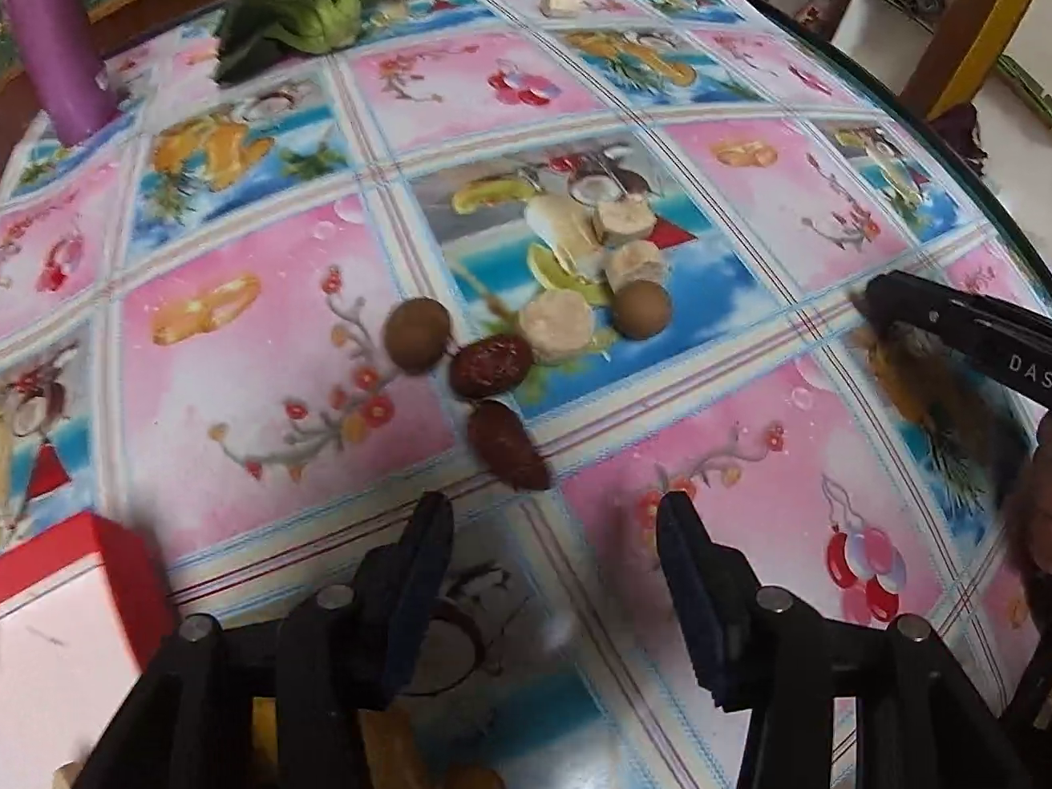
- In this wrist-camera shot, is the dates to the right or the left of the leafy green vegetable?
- Right
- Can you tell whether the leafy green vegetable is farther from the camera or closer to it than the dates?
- Farther
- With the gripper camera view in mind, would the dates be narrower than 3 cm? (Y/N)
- Y
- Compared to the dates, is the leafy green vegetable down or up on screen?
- Up
